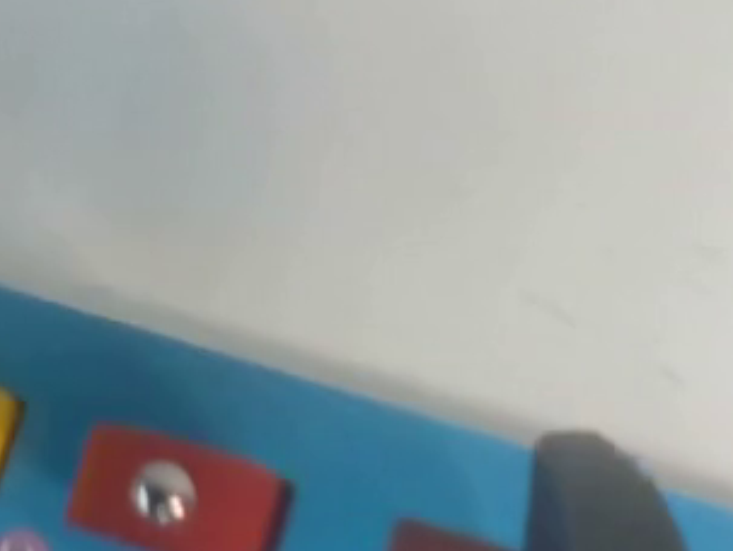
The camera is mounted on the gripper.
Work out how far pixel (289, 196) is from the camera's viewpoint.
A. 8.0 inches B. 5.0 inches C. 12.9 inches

A.

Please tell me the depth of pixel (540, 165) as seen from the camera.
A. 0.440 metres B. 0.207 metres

B.

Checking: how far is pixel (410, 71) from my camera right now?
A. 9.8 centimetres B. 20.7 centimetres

B.

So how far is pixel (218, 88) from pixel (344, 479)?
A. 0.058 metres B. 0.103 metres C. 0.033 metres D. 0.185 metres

A.

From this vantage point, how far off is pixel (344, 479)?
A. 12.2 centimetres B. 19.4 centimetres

B.

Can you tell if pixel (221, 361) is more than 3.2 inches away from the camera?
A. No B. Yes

B.

